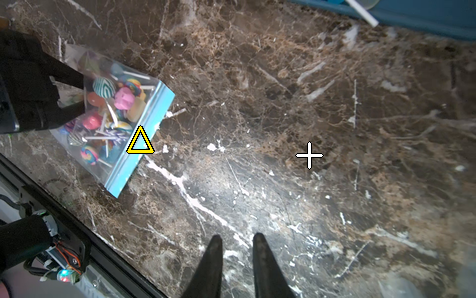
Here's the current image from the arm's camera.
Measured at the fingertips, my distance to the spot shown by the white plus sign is 3.7 inches.
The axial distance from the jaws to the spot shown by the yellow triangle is 5.1 inches.
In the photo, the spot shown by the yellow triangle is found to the left of the gripper.
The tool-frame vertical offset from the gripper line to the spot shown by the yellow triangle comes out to 0.1 inches up.
